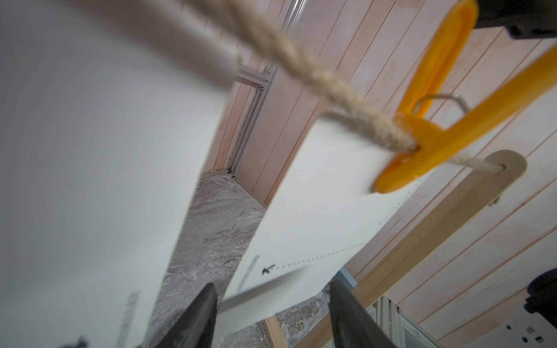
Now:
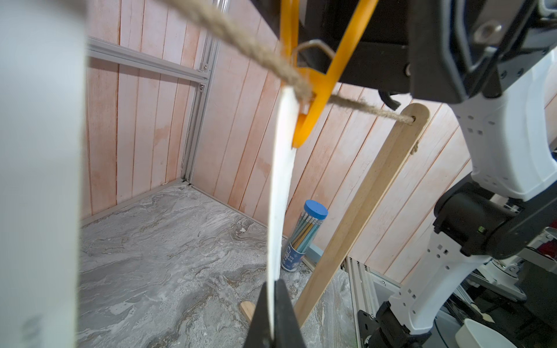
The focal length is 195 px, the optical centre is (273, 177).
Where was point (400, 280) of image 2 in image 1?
[438, 337]
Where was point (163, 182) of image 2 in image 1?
[211, 170]
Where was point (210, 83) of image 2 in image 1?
[270, 86]
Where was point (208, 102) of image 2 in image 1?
[264, 103]
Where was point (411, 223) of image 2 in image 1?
[465, 277]
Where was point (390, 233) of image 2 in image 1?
[436, 280]
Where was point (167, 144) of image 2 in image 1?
[222, 137]
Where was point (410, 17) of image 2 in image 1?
moved
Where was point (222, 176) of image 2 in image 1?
[264, 176]
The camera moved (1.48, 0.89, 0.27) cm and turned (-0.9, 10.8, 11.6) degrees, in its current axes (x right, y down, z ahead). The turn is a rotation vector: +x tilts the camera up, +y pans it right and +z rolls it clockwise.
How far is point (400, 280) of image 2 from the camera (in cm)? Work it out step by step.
Match in image 1: (438, 337)
Lens distortion: small, but non-square pixels can throw off triangulation
Depth ~ 74.1 cm
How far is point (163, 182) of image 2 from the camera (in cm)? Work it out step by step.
Match in image 1: (211, 170)
Lens distortion: small
With the camera's turn undone = (211, 170) rotated by (0.9, -10.8, -11.6) degrees = (167, 184)
Disparity in x = 167 - 163 = 4 px, too small to triangulate
Depth ~ 71.6 cm
